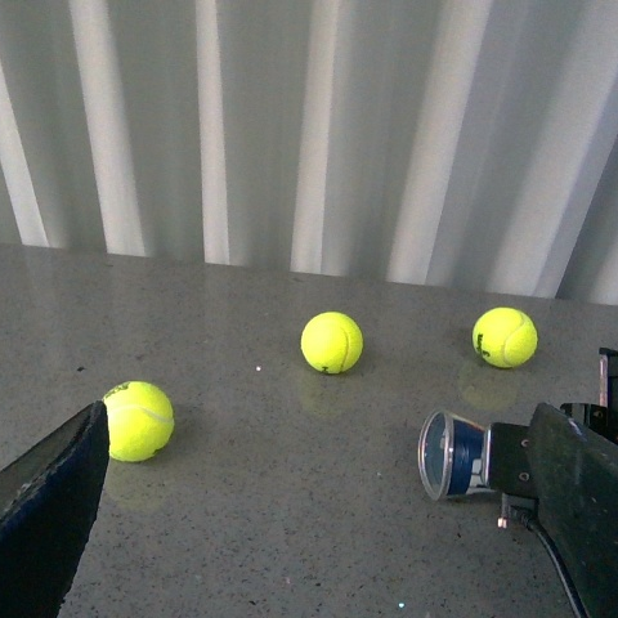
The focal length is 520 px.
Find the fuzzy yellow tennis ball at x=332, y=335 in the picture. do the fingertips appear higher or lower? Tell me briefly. In the picture, the fingertips appear lower than the fuzzy yellow tennis ball at x=332, y=335.
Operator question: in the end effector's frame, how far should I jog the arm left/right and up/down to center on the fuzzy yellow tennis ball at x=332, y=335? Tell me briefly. Move 6.1 centimeters to the right and 21.6 centimeters down.
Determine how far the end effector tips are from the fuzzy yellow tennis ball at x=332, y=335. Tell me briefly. It measures 44.0 centimeters.
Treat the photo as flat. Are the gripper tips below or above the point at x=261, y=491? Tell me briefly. In the photo, the gripper tips are above the point at x=261, y=491.
